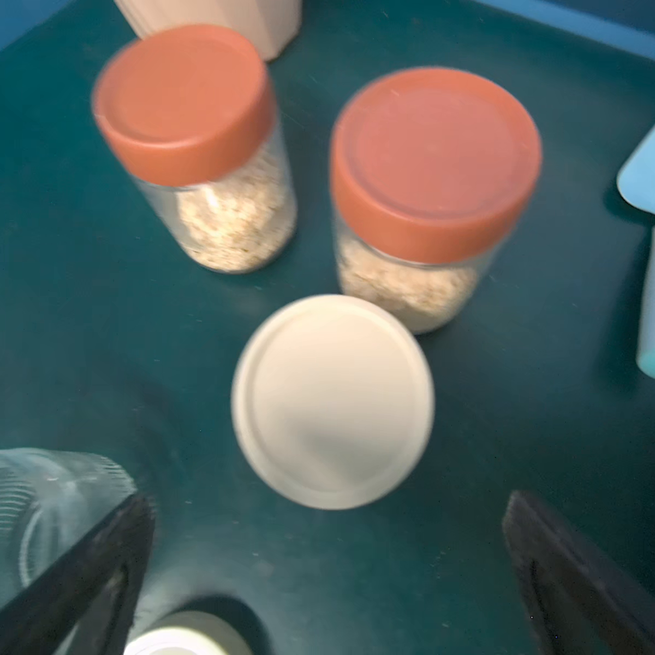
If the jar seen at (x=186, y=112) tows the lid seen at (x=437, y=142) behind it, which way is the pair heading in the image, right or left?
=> Left
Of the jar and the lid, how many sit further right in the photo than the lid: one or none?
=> None
